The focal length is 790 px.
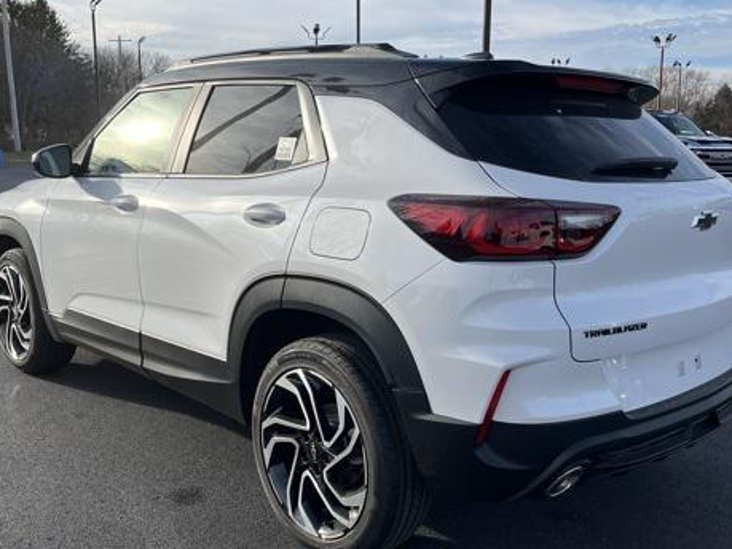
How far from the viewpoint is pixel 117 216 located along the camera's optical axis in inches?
150

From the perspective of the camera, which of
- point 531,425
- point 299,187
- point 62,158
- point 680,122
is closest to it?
point 531,425

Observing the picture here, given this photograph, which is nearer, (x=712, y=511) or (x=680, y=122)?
(x=712, y=511)

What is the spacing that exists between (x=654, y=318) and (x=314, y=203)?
120 centimetres

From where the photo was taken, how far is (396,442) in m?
2.60

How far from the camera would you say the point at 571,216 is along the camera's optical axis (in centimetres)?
242

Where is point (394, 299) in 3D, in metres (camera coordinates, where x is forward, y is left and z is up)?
(2.49, -0.09, -0.08)

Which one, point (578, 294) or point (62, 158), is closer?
point (578, 294)

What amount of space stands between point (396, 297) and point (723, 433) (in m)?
2.53

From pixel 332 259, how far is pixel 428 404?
1.92ft

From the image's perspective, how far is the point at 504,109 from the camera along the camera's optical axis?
2.70 metres

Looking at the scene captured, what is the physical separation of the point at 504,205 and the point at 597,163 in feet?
1.63

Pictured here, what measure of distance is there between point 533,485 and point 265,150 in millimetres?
1615

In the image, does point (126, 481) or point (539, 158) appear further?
point (126, 481)

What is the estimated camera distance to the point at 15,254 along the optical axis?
189 inches

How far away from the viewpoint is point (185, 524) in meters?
3.16

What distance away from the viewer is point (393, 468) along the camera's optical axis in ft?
8.53

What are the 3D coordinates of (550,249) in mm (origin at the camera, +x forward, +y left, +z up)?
(2382, -556, 75)

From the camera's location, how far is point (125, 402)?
4.51 metres

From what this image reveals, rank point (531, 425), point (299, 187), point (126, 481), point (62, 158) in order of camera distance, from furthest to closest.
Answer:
point (62, 158) > point (126, 481) > point (299, 187) > point (531, 425)

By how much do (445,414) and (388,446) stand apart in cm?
27

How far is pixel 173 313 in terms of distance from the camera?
348 centimetres

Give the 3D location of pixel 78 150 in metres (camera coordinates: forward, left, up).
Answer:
(4.34, 1.57, 0.67)
